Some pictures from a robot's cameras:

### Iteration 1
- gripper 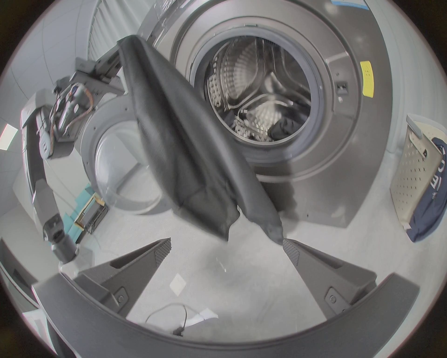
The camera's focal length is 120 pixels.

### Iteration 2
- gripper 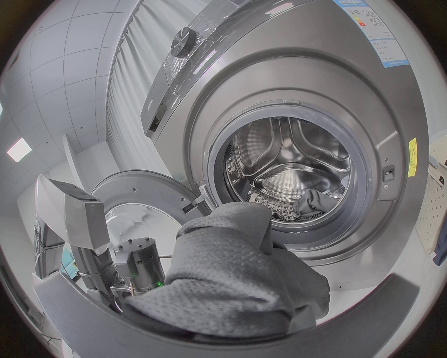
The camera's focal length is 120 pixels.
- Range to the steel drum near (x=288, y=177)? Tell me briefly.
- Looks like 48.9 cm.
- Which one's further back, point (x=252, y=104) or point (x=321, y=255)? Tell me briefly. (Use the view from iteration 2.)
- The farther one is point (x=321, y=255).
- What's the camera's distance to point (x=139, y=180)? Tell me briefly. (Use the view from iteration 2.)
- 26.9 cm or so.
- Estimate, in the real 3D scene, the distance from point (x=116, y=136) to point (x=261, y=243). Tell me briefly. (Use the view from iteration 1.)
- Around 65.5 cm.
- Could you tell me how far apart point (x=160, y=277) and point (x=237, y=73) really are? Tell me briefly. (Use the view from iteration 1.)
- Close to 108.4 cm.
